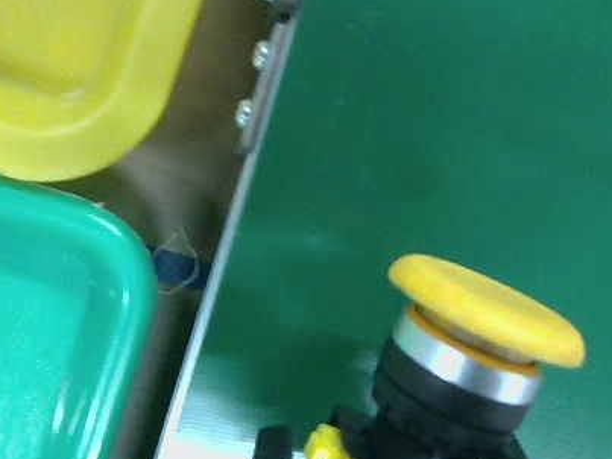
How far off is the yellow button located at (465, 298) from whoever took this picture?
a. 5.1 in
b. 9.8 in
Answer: a
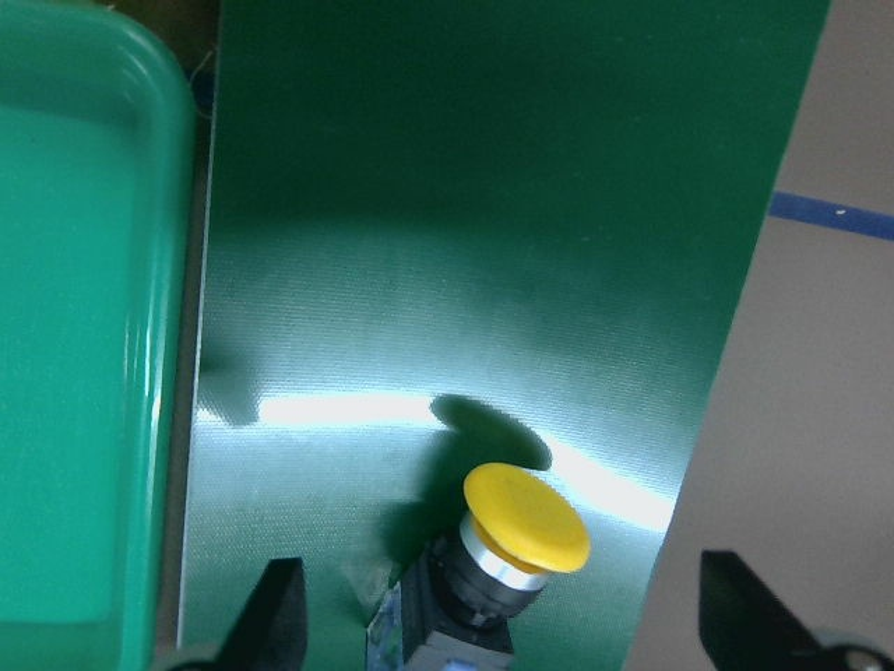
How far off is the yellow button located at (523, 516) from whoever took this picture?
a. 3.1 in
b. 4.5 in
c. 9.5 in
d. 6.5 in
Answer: d
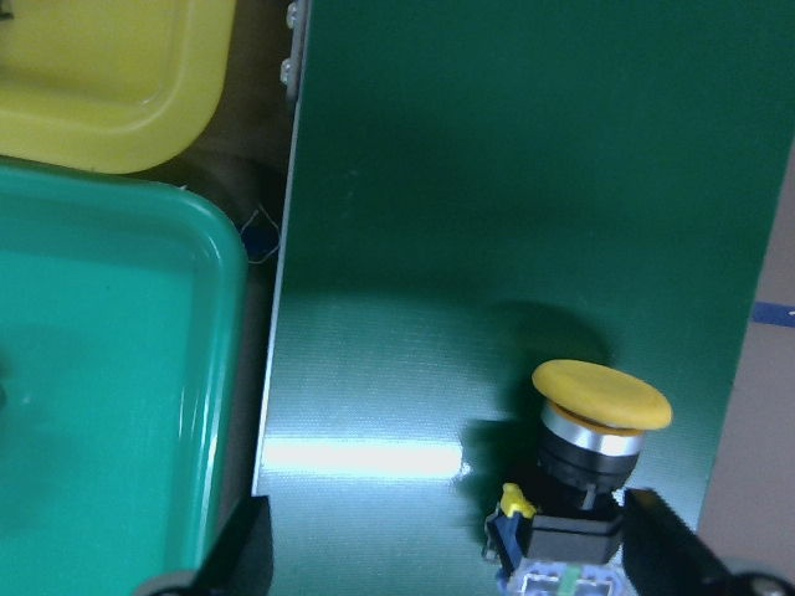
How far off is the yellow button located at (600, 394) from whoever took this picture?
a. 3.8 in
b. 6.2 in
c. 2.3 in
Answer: b
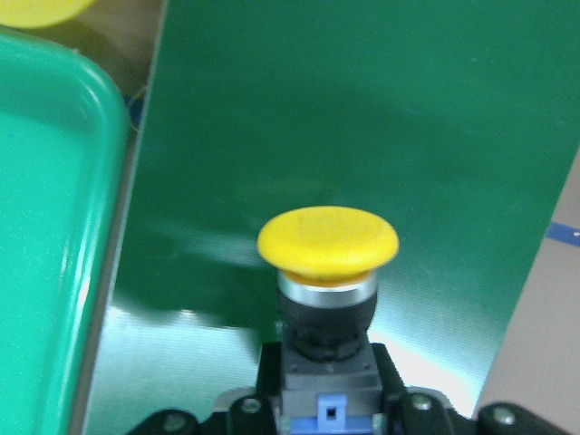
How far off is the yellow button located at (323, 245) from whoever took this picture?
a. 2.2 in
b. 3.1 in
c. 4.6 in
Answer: c
